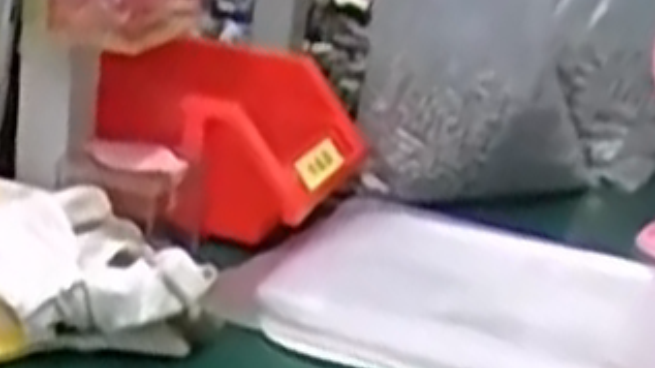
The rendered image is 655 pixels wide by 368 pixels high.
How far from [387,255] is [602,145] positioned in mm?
325

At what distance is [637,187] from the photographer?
95.7cm

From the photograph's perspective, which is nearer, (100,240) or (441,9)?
(100,240)

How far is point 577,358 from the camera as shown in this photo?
0.628 meters

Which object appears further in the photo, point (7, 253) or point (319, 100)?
point (319, 100)

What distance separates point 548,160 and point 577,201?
0.044 m

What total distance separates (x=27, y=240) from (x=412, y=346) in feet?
0.578

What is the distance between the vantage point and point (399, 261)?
69.9 cm

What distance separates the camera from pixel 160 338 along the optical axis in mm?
645

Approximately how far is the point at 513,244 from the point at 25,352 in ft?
0.819

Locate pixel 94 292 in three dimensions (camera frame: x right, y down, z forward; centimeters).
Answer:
(-9.9, 4.6, 60.8)

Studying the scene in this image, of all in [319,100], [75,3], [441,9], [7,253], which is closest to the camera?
[7,253]

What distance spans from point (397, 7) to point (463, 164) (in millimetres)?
283

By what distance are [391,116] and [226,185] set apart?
137 mm

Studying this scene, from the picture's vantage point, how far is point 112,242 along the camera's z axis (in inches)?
25.62

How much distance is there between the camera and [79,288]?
1.979 ft

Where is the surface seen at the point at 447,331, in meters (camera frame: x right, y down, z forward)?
(0.052, 0.065, 0.643)

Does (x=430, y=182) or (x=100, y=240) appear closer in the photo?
(x=100, y=240)

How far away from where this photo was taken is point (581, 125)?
38.23 inches

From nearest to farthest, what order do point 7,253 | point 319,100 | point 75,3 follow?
point 7,253
point 75,3
point 319,100

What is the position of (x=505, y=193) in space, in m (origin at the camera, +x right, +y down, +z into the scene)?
(0.105, 0.005, 0.864)

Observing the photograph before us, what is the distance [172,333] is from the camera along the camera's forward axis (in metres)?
0.645

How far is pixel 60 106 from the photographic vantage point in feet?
2.316
